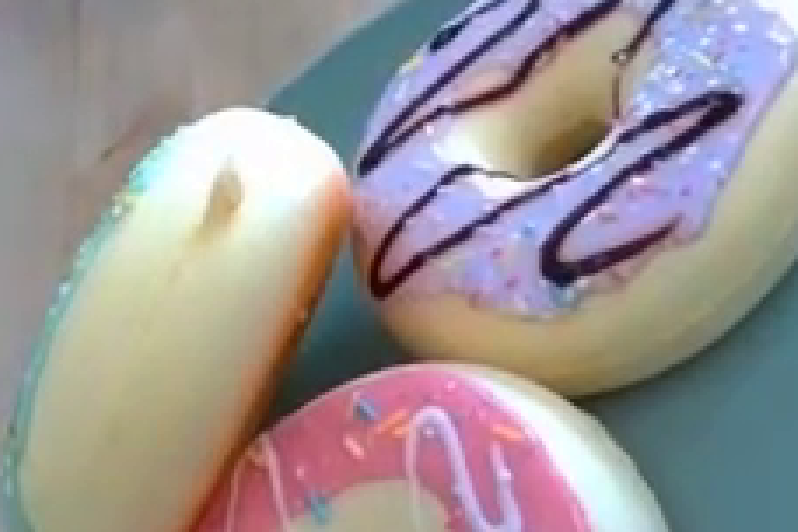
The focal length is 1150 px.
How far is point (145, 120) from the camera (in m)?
0.308
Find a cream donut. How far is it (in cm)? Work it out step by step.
Pixel: (208, 257)
Edge pixels: (56, 297), (266, 394)
Apparent span = sqrt((266 - 56)^2 + (394 - 297)^2) = 231 px
Real span: about 3.2 cm
Depth = focal length * real span / apparent span = 1150 * 3.2 / 231 = 15.9 cm
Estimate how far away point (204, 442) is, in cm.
16.2
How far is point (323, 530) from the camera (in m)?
0.158
